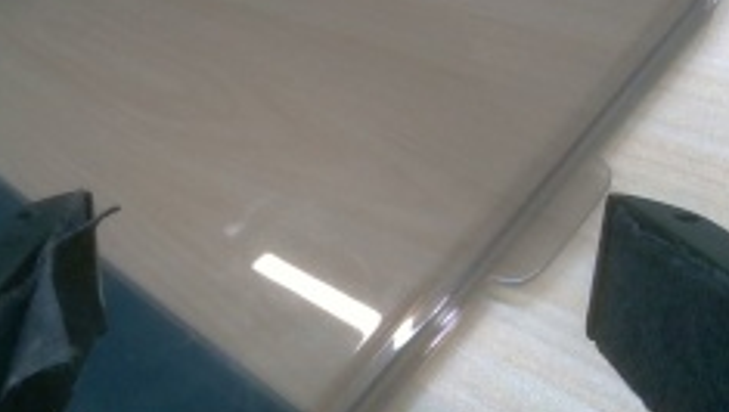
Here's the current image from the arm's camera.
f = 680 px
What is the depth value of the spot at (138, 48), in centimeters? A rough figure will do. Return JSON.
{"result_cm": 26}
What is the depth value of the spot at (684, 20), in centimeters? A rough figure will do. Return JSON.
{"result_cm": 21}
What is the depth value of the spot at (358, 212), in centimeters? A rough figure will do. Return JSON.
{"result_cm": 19}
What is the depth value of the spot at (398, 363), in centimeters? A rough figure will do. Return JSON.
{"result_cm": 16}
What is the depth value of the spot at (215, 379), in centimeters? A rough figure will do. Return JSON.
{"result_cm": 17}
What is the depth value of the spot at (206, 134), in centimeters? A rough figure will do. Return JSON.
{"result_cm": 22}
